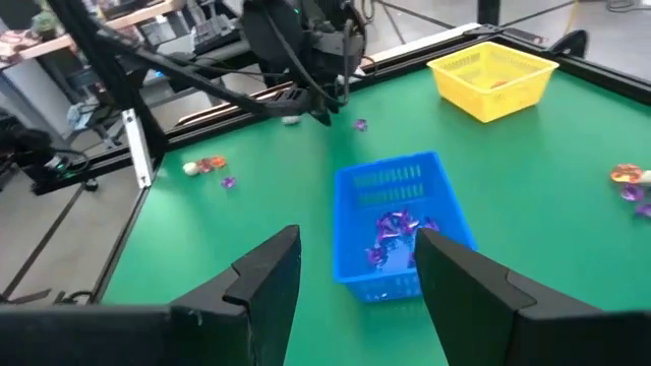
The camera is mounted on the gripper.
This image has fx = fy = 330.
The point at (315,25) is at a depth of 16 inches.
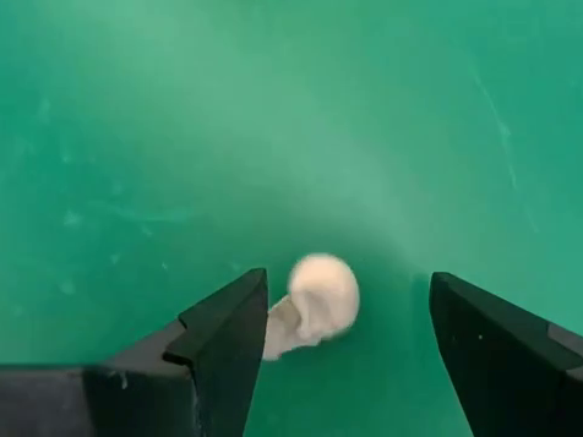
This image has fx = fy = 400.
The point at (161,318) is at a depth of 5 inches.
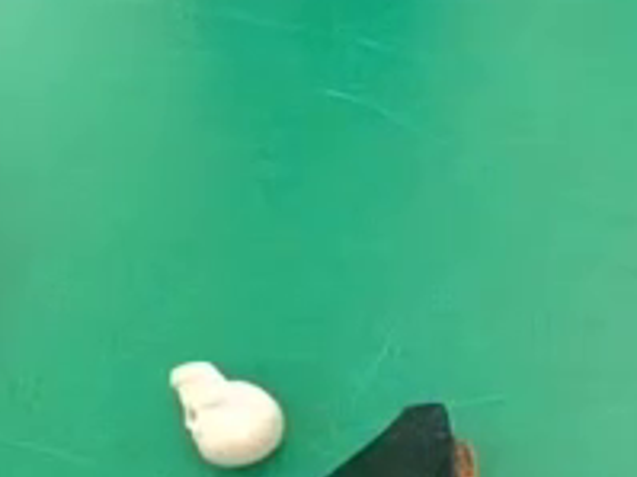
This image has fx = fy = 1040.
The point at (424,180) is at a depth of 13 inches.
